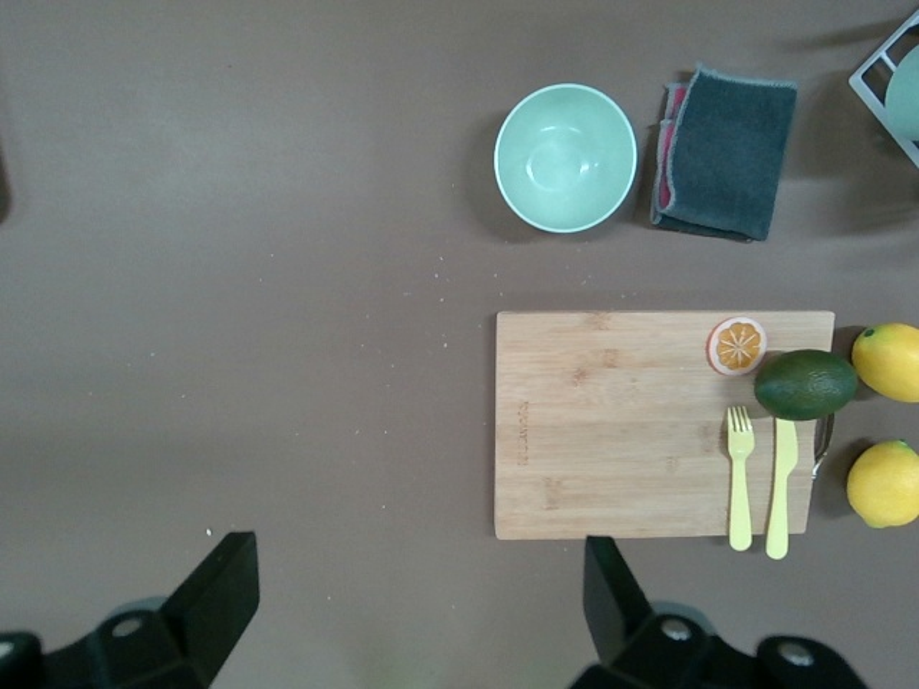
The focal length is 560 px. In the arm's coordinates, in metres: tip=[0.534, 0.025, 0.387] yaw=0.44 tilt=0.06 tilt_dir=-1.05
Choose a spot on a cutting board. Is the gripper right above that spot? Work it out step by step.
Cutting board: at (661, 422)
Spot straight below the gripper: (445, 338)
Error right in the picture ~ 0.212 m
Error up in the picture ~ -0.085 m
Picture right, in the arm's axes = (cos(yaw), sin(yaw)) = (cos(0.44), sin(0.44)) = (0.905, 0.426)
Picture up, in the arm's axes = (-sin(yaw), cos(yaw)) = (-0.426, 0.905)
Move = error right * picture right + error up * picture up = 0.212 * (0.905, 0.426) + (-0.085) * (-0.426, 0.905) = (0.228, 0.013) m
Target = tip + move = (0.534, 0.025) + (0.228, 0.013) = (0.762, 0.038) m
Distance to move = sqrt(0.228**2 + 0.013**2) = 0.228 m
Lined up (within 0.02 m)? 0.228 >= 0.02, so no
